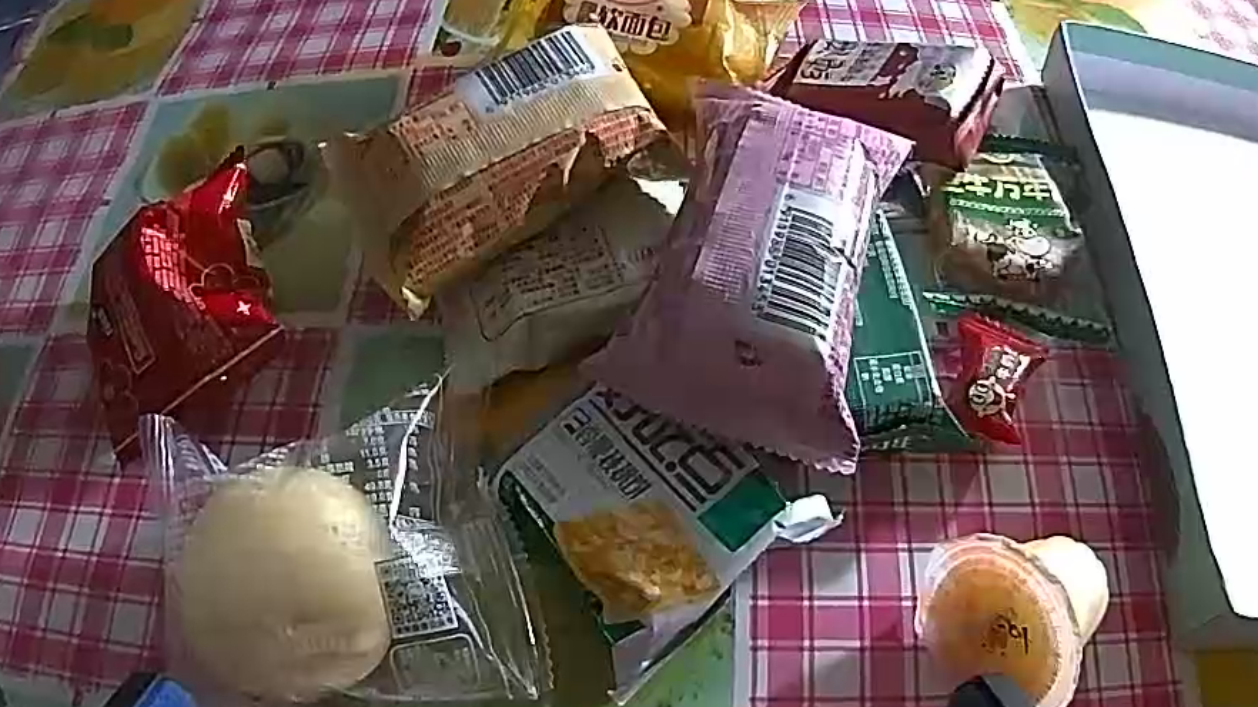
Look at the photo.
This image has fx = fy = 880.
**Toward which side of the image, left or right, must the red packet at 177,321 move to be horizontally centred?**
right

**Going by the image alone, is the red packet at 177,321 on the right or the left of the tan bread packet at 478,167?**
left

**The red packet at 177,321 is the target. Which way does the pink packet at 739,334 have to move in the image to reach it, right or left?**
left

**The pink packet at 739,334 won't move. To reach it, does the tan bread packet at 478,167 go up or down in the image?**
down

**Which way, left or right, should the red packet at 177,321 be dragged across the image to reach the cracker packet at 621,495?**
right

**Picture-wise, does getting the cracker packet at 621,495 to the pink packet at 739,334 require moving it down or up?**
up

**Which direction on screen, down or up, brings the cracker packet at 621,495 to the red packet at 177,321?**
up

